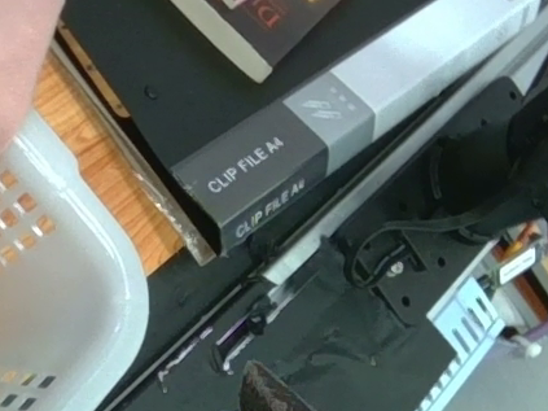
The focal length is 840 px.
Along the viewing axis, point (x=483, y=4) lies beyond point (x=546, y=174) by 117mm.
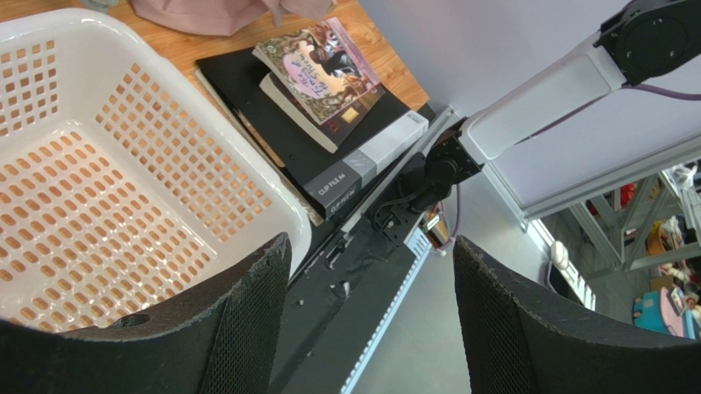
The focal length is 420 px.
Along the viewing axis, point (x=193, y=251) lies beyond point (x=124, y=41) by 71mm.
